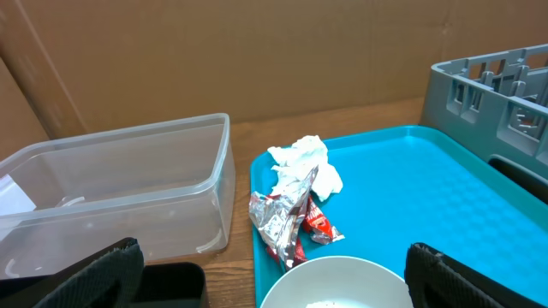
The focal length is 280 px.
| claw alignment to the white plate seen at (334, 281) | 4.9 centimeters to the right and 12.2 centimeters down |
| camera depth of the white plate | 22.8 centimeters |
